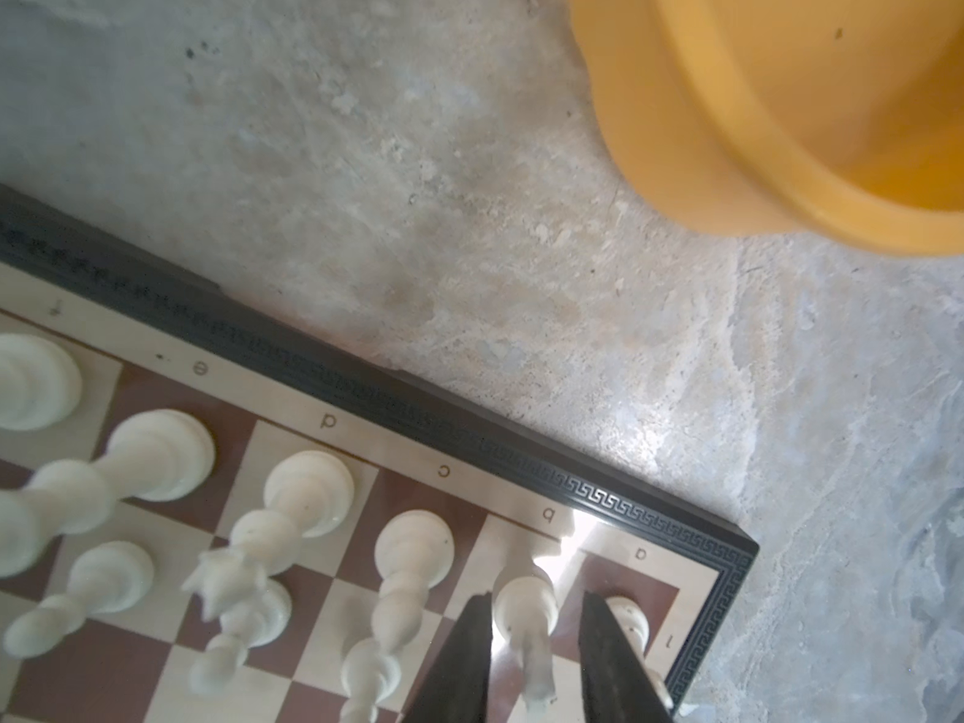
[request] To get the board at 162,341 centred in the shot as soon as possible, should the camera turn right or left?
A: right B: left
[reply] B
[request] If the white pawn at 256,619 were shoved to the right across the picture, would it head toward the middle or the edge?
A: the edge B: the middle
[reply] B
[request] If I add a logo on one half, which half keeps it off the white pawn, right or left?
A: right B: left
[reply] A
[request] If the camera pans steadily, which direction, right or left, makes the yellow tub at 901,119 drop out of view soonest?
A: left B: right
[reply] A
